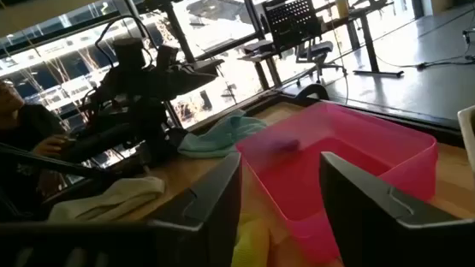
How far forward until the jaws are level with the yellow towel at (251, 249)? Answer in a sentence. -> Along the gripper's pointing direction, the yellow towel at (251, 249) lies ahead of the fingertips by 14.8 cm.
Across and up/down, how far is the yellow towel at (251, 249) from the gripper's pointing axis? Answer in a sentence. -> To line the gripper up with the yellow towel at (251, 249) in its own frame, it should move 1.5 cm left and 19.8 cm down.
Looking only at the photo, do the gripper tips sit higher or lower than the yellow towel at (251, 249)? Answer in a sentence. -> In the photo, the gripper tips appear higher than the yellow towel at (251, 249).
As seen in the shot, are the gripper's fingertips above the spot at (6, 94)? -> No.
